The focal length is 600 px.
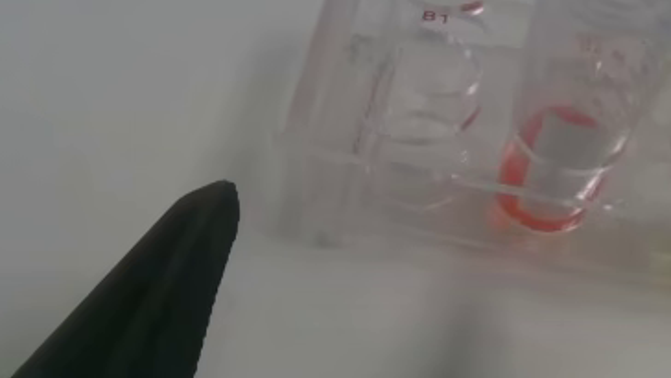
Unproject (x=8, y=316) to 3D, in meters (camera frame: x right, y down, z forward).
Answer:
(-0.104, 0.041, 0.202)

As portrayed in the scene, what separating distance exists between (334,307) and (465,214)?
0.172ft

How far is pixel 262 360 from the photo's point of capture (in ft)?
0.608

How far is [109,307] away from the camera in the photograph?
8.8 cm

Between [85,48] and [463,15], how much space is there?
0.475 feet

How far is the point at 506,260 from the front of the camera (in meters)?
0.187

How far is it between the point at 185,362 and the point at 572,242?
5.34 inches

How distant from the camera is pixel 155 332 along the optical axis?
87mm

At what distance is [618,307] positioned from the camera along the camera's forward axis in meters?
0.177

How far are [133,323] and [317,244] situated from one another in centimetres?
11.5

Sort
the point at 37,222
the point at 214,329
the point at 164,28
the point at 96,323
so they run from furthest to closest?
1. the point at 164,28
2. the point at 37,222
3. the point at 214,329
4. the point at 96,323

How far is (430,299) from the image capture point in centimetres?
18.6

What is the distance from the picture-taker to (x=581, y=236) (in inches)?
7.35

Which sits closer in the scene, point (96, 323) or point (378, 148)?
point (96, 323)

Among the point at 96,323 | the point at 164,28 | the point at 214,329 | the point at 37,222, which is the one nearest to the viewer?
the point at 96,323

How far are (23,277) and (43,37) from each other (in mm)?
97

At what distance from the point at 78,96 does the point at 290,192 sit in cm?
9.0

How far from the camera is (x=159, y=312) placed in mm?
88

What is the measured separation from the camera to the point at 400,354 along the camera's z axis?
0.592 ft

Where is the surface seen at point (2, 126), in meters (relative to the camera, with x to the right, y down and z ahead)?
(-0.119, -0.022, 0.233)

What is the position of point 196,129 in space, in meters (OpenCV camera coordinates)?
(-0.049, -0.021, 0.224)

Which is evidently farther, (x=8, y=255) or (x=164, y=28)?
(x=164, y=28)

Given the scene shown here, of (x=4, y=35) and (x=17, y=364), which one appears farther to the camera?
(x=4, y=35)
